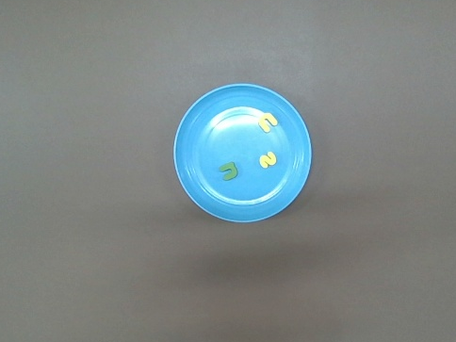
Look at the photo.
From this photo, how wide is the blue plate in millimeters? 195
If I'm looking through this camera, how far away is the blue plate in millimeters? 540
